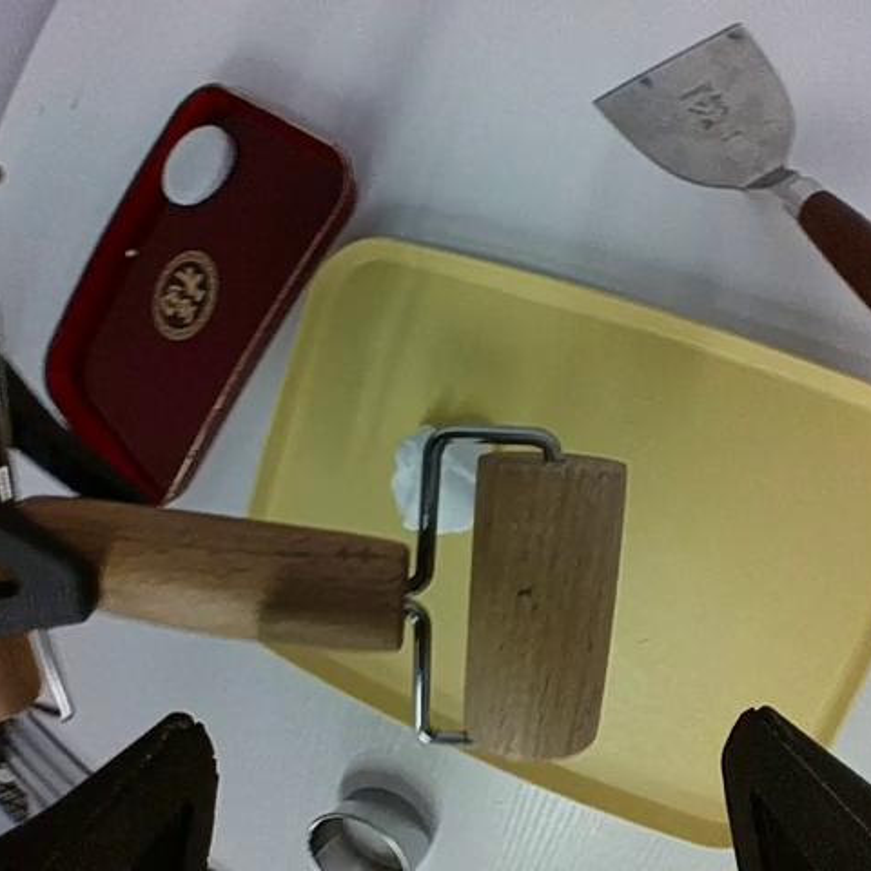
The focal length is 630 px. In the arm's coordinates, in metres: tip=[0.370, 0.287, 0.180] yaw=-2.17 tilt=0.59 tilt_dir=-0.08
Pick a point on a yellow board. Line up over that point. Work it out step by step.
Yellow board: at (784, 476)
Going straight down, the gripper lands at: (529, 693)
Gap right in the picture ≈ 0.076 m
Gap up in the picture ≈ 0.040 m
Picture right, in the arm's axes = (cos(yaw), sin(yaw)) = (cos(-2.17), sin(-2.17)) = (-0.564, -0.826)
Picture up, in the arm's axes = (-sin(yaw), cos(yaw)) = (0.826, -0.564)
Move = gap right · picture right + gap up · picture up = 0.076 · (-0.564, -0.826) + 0.040 · (0.826, -0.564) = (-0.010, -0.085) m
New position = tip + move = (0.370, 0.287) + (-0.010, -0.085) = (0.360, 0.202) m
Distance to move = √((-0.010)² + (-0.085)²) = 0.086 m
Lined up before the move (within 0.02 m)? 0.086 ≥ 0.02, so no
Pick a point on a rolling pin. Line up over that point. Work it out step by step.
Rolling pin: at (200, 572)
Going straight down, the gripper lands at: (529, 693)
Gap right in the picture ≈ -0.058 m
Gap up in the picture ≈ 0.026 m
Picture right, in the arm's axes = (cos(yaw), sin(yaw)) = (cos(-2.17), sin(-2.17)) = (-0.564, -0.826)
Picture up, in the arm's axes = (-sin(yaw), cos(yaw)) = (0.826, -0.564)
Move = gap right · picture right + gap up · picture up = -0.058 · (-0.564, -0.826) + 0.026 · (0.826, -0.564) = (0.054, 0.033) m
New position = tip + move = (0.370, 0.287) + (0.054, 0.033) = (0.424, 0.320) m
Distance to move = √(0.054² + 0.033²) = 0.063 m
Lined up before the move (within 0.02 m)? 0.063 ≥ 0.02, so no
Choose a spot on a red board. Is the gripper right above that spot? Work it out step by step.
Red board: at (187, 289)
Going straight down, the gripper lands at: (529, 693)
Gap right in the picture ≈ -0.248 m
Gap up in the picture ≈ 0.154 m
Picture right, in the arm's axes = (cos(yaw), sin(yaw)) = (cos(-2.17), sin(-2.17)) = (-0.564, -0.826)
Picture up, in the arm's axes = (-sin(yaw), cos(yaw)) = (0.826, -0.564)
Move = gap right · picture right + gap up · picture up = -0.248 · (-0.564, -0.826) + 0.154 · (0.826, -0.564) = (0.267, 0.118) m
New position = tip + move = (0.370, 0.287) + (0.267, 0.118) = (0.637, 0.405) m
Distance to move = √(0.267² + 0.118²) = 0.292 m
Lined up (within 0.02 m)? 0.292 ≥ 0.02, so no
